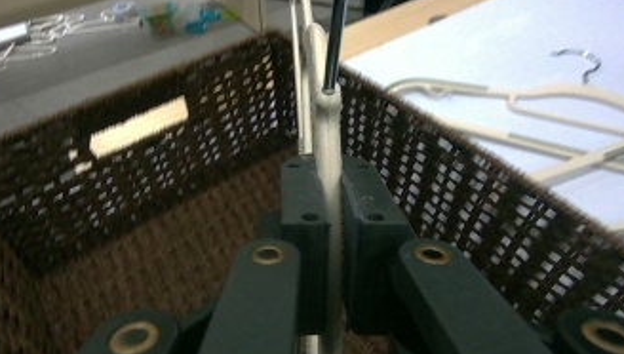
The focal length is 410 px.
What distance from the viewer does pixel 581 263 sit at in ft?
0.70

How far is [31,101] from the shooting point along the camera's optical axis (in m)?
1.53

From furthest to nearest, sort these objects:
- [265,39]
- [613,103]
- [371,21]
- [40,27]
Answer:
[40,27]
[371,21]
[613,103]
[265,39]

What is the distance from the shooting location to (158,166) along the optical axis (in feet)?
1.13

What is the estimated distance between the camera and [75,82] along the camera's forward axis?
1.61 m

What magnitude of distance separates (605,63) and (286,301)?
59.9 centimetres

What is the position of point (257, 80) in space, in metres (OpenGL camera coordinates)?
(-0.048, 0.085, -0.361)

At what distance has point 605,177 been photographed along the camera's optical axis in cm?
38.7

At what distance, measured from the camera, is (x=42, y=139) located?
0.878 ft

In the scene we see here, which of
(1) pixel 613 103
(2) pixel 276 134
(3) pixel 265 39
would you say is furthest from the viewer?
(1) pixel 613 103

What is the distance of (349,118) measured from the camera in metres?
0.32

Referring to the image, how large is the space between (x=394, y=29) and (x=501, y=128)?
0.836 ft

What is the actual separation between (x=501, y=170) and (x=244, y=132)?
0.753 ft

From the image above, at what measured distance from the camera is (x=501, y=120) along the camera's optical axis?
0.44 metres

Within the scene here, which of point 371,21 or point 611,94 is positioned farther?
point 371,21

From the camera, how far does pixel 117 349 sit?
2.16 inches

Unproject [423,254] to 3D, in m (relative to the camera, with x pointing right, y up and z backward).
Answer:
(0.020, -0.014, -0.075)

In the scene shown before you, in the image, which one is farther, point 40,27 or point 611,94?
point 40,27

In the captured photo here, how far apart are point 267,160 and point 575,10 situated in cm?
52.5

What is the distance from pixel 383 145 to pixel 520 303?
13.2 cm

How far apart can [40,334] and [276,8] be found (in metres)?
1.96

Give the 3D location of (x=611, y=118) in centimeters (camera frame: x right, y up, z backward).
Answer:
(31.3, 6.1, -44.2)
